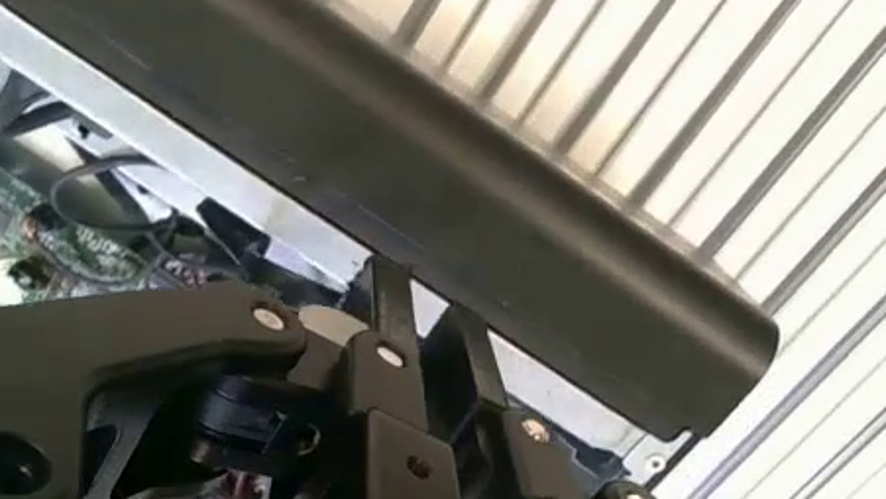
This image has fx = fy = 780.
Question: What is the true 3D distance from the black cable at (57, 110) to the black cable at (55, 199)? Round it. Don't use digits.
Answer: twelve centimetres

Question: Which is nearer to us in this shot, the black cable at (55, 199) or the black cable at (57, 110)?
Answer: the black cable at (57, 110)

